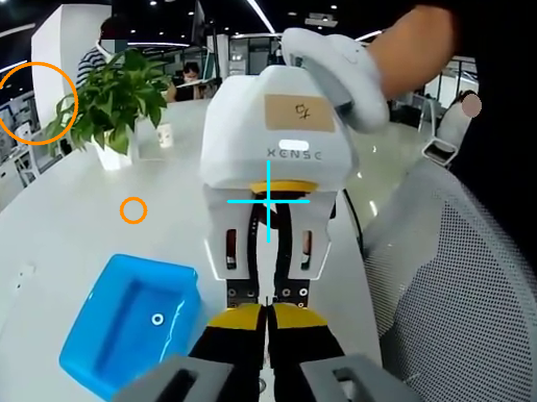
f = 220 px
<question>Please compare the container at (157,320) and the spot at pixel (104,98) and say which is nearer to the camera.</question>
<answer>The container at (157,320).</answer>
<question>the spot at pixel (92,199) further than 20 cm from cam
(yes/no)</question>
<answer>Yes.</answer>
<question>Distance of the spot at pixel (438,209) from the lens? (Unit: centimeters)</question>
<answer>About 21.2 cm.</answer>
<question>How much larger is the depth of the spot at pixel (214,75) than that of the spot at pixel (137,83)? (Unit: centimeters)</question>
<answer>About 119.6 cm.</answer>
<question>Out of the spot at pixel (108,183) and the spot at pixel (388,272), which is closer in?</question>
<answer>The spot at pixel (388,272).</answer>
